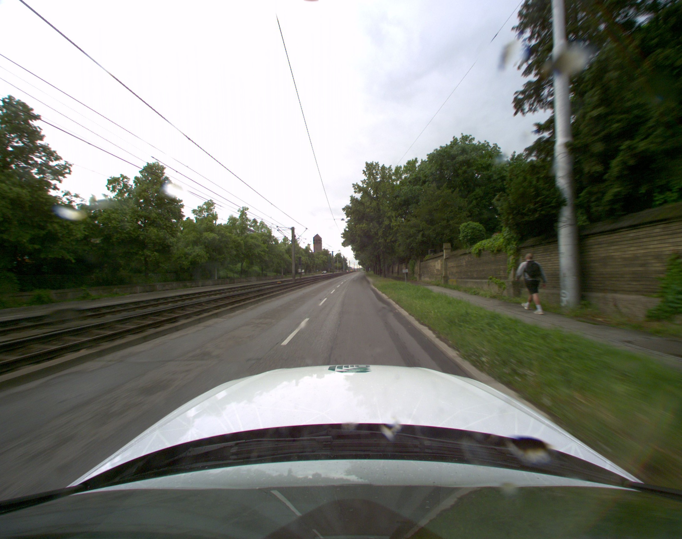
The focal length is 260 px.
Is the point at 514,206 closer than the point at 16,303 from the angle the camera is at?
Yes

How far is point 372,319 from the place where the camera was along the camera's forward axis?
309 inches

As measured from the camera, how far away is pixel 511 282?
10.1m

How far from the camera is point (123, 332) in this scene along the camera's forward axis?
627cm

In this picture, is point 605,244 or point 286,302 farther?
point 286,302

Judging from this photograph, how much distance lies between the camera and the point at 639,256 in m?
5.68

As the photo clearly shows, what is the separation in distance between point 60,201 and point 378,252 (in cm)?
3671

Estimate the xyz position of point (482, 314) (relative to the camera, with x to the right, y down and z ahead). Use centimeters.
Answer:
(328, 111, 613)

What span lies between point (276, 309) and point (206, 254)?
2790 centimetres

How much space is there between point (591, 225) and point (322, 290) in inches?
609

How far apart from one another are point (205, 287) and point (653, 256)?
3534cm

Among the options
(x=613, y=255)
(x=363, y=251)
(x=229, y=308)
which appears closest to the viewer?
(x=613, y=255)

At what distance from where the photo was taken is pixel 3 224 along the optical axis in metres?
15.2

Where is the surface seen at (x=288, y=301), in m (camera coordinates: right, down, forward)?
(-2.94, 1.68, 13.14)

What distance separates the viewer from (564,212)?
717cm

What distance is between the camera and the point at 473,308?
6818 millimetres

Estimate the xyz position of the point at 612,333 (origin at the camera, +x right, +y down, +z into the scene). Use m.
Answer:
(5.23, 1.27, 5.00)

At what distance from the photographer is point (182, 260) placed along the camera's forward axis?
3419 cm

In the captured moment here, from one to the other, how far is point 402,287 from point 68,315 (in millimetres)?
15337

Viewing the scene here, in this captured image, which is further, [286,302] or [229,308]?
[286,302]

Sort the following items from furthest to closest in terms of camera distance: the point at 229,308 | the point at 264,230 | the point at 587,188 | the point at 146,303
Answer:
the point at 264,230, the point at 146,303, the point at 229,308, the point at 587,188

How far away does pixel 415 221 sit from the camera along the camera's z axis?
2564 centimetres

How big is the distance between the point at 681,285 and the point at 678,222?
1.20 meters
